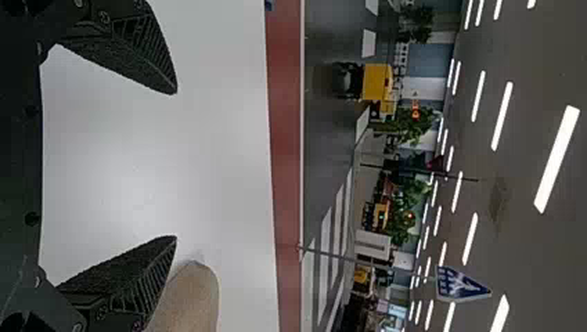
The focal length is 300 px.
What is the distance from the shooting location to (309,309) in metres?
4.58

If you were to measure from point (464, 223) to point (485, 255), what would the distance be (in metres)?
1.96

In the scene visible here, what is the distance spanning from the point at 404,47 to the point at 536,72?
32.017ft

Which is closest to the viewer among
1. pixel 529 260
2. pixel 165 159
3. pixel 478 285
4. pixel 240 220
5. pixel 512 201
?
pixel 165 159

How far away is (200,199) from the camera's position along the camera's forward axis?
393 mm

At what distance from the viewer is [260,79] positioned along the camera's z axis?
0.50m

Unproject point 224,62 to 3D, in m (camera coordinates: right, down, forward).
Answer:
(-0.091, -0.136, 0.398)

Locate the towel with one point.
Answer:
(190, 298)

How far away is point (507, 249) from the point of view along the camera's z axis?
4401 millimetres

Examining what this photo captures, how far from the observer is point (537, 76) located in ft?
13.95

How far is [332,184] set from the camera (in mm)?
5204

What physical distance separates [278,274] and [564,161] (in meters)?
3.36

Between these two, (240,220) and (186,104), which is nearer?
(186,104)

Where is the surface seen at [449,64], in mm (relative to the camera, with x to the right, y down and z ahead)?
(6719, -4344, 12862)

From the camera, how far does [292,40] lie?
112.47 inches

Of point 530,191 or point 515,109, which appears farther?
point 515,109

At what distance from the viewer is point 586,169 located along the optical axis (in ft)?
9.30

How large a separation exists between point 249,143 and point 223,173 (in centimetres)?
8.0
